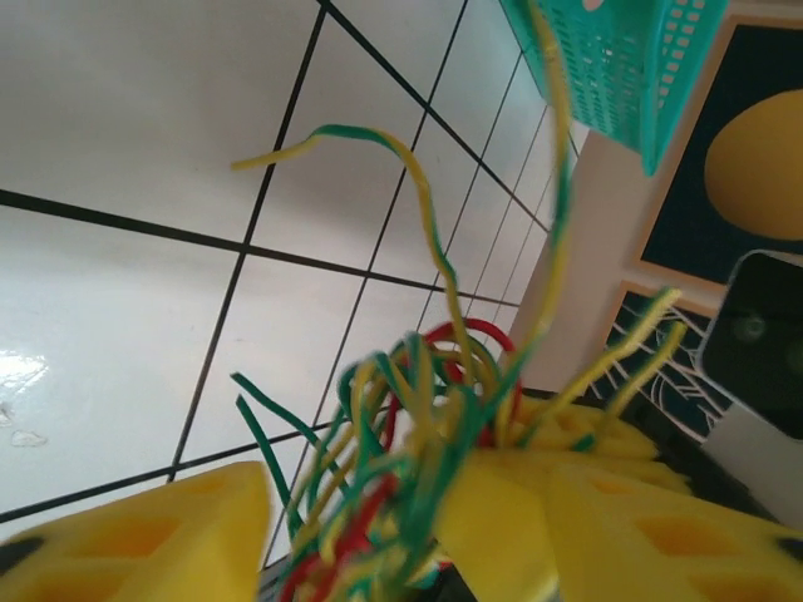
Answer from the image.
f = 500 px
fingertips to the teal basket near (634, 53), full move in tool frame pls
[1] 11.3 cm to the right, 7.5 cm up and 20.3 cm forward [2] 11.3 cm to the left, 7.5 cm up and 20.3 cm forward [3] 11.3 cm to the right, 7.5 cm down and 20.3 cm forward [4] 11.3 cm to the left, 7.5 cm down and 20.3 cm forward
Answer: 1
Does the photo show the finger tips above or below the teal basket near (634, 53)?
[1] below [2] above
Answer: 1
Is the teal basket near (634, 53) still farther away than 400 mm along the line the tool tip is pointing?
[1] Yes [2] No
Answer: 2
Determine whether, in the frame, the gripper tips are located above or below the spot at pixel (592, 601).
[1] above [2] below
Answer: 1
